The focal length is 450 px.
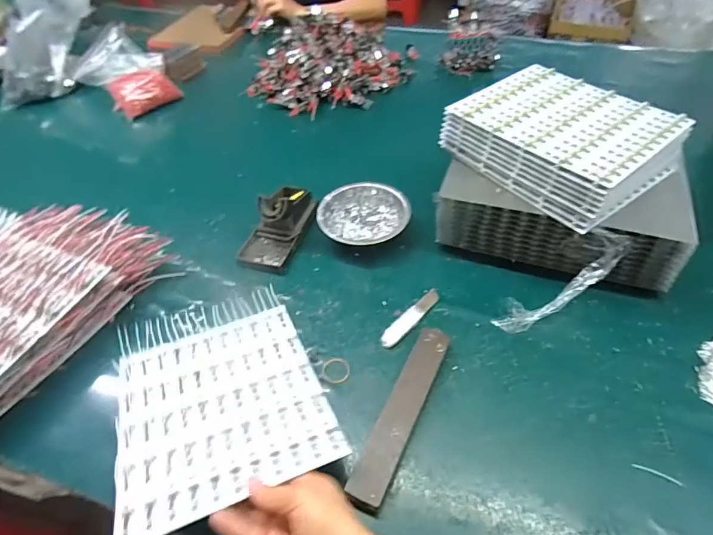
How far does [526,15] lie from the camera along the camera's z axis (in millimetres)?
2158

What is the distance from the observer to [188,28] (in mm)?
1214

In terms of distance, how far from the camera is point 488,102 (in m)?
0.602

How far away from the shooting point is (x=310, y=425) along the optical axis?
432mm

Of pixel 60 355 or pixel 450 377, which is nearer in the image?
pixel 450 377

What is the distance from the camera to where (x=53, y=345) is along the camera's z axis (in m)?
0.530

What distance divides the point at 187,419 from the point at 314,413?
0.127 meters

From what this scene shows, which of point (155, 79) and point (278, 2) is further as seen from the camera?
point (278, 2)

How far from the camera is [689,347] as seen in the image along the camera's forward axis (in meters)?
0.500

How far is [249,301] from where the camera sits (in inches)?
23.10

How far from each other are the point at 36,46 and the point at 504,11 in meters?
1.954

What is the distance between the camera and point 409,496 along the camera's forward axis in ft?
1.340

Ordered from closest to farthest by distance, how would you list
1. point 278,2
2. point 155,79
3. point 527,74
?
point 527,74 → point 155,79 → point 278,2

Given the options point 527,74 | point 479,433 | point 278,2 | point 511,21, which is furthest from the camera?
point 511,21

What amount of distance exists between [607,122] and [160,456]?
0.624m

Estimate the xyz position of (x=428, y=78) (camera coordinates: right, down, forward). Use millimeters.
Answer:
(164, -423, 1026)

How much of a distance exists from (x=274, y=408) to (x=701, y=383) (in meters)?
0.451

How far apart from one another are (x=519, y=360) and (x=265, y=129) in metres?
0.650

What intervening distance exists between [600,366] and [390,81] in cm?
74.2

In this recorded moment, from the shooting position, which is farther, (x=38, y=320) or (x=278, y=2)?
(x=278, y=2)

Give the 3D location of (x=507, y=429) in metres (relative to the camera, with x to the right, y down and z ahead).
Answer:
(0.151, 0.162, 0.444)

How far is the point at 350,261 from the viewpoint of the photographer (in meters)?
0.629

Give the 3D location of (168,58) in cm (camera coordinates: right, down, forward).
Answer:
(-42.0, -46.7, 104.3)
